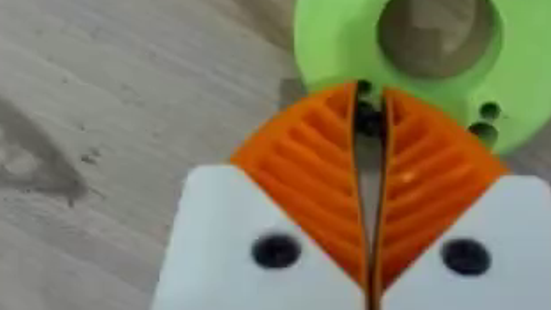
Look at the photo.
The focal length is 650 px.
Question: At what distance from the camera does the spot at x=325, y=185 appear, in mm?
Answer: 159 millimetres

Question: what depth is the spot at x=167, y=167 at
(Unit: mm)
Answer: 239 millimetres

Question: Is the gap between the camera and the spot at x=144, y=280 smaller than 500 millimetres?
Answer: yes

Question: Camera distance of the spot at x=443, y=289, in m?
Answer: 0.126 metres

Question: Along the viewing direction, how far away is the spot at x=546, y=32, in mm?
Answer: 181 millimetres

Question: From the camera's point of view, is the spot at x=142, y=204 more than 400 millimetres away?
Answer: no

